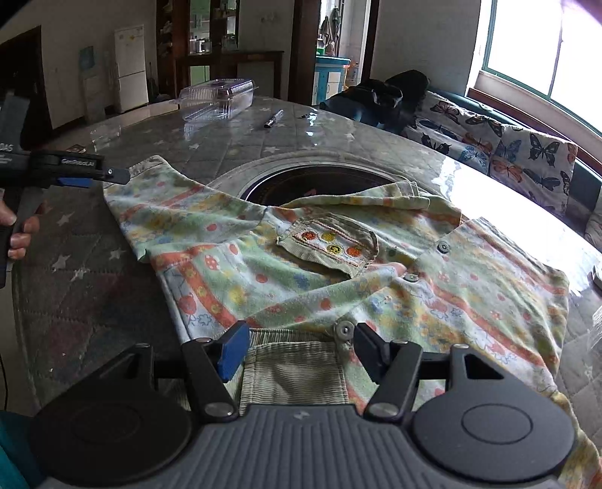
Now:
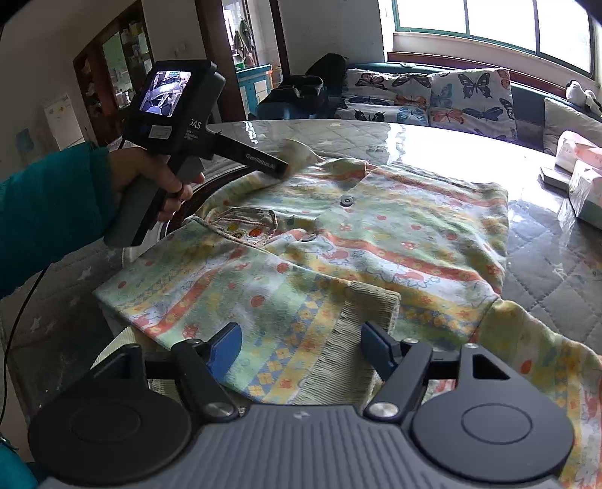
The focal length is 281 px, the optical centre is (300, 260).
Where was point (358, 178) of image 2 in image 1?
[452, 225]
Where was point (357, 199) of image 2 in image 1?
[452, 249]
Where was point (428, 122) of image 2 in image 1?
[488, 169]
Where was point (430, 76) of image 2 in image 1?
[503, 126]
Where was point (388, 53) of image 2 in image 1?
[469, 89]
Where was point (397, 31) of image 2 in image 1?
[483, 70]
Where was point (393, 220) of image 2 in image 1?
[483, 284]
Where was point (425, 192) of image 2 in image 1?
[507, 261]
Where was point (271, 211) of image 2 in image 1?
[372, 234]
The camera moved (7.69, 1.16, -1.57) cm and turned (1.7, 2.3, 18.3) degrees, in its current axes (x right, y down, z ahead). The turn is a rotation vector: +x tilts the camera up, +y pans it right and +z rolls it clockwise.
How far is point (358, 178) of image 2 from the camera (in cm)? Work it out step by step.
Same point in image 1: (452, 225)
Lens distortion: too large to triangulate
Depth ≈ 31.2 cm
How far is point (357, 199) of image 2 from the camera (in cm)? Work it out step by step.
Same point in image 1: (452, 249)
Lens distortion: too large to triangulate
Depth ≈ 28.1 cm
